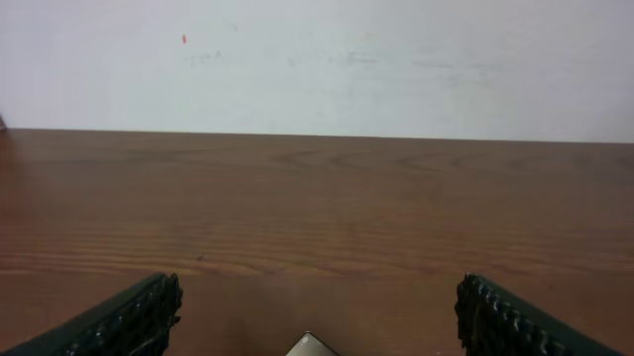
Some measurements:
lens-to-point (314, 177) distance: 481 mm
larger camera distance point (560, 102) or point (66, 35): Point (560, 102)
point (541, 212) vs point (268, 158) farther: Point (268, 158)
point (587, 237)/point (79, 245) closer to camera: Point (79, 245)
